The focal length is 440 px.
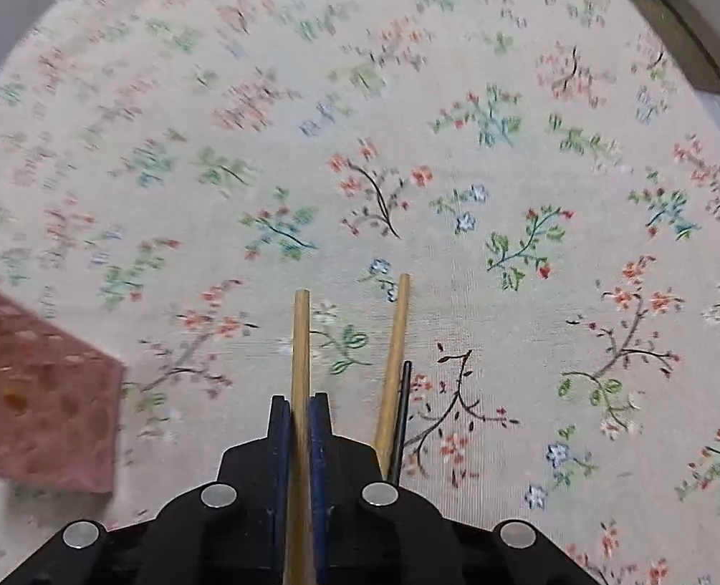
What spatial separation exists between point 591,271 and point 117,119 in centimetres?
31.6

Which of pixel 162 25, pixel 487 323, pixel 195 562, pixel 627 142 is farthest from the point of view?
pixel 162 25

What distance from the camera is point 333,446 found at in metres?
0.098

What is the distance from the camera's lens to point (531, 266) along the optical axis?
185mm

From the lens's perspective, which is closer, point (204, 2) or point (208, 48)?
point (208, 48)

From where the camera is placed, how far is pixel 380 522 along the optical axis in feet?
0.244

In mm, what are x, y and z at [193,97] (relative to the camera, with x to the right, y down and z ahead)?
(-109, -134, 264)

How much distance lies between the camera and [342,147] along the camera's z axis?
8.90 inches

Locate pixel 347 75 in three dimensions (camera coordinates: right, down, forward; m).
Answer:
(-0.004, -0.132, 0.248)

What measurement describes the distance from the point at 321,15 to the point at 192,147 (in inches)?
5.59

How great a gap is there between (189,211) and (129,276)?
0.161ft

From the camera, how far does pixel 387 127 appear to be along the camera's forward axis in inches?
8.92

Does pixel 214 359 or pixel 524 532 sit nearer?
pixel 524 532

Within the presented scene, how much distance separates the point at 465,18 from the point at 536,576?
0.309 meters

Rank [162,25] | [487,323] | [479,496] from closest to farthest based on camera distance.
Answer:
1. [479,496]
2. [487,323]
3. [162,25]

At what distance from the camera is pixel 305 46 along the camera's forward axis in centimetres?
26.6

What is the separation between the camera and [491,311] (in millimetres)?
180

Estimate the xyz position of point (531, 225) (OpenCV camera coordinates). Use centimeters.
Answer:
(8.0, -3.1, 19.3)

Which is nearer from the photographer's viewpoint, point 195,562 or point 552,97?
point 195,562

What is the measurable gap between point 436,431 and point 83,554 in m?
0.134

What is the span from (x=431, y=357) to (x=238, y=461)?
10.4cm

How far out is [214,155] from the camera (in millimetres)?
239

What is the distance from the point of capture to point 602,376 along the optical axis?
159 mm
